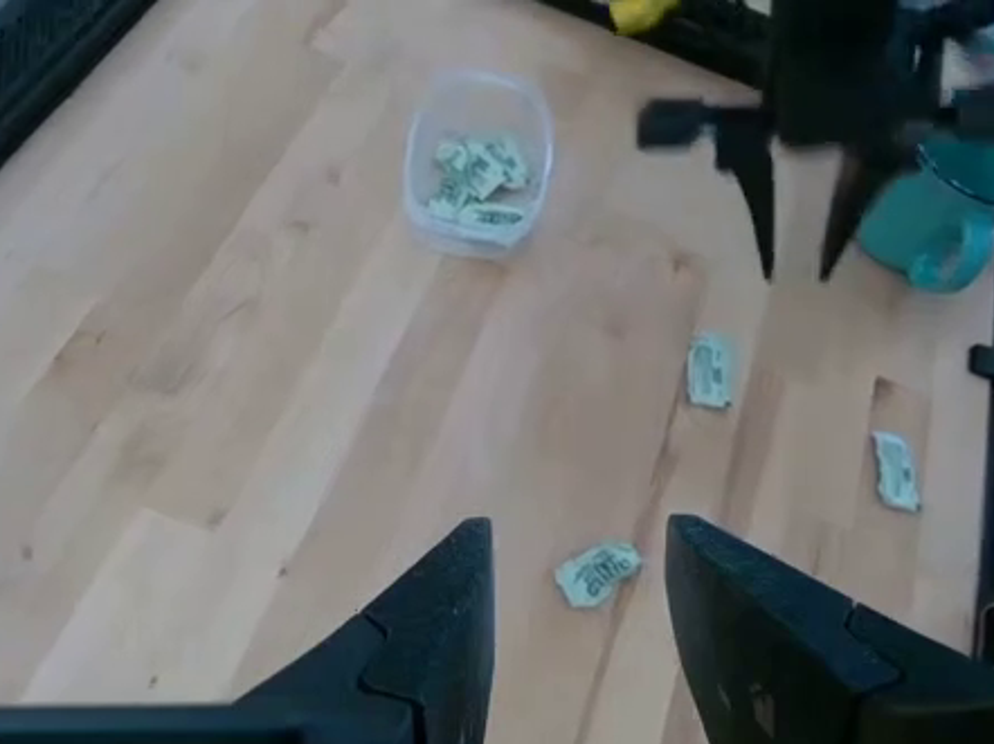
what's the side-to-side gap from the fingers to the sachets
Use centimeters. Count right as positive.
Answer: 4.5
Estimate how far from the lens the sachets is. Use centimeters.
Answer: 43.7
